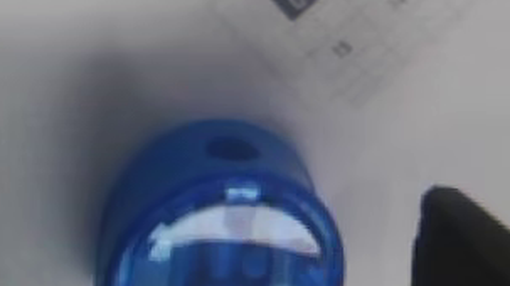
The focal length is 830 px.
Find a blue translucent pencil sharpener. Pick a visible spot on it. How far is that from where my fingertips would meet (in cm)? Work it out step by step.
Where the fingertips would meet: at (204, 249), depth ≈ 12.0 cm
Blue translucent pencil sharpener: at (219, 270), depth ≈ 11.8 cm
Ahead = object depth − fingertip depth = 11.8 − 12.0 = -0.2 cm
Right of the fingertips ≈ 0.2 cm
Down from the fingertips ≈ 0.2 cm
Total distance = √(ahead² + right² + down²) = √((-0.2)² + 0.2² + 0.2²) = 0.3 cm
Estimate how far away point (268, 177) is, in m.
0.114
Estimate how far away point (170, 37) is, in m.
0.121
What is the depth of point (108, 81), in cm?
12.2
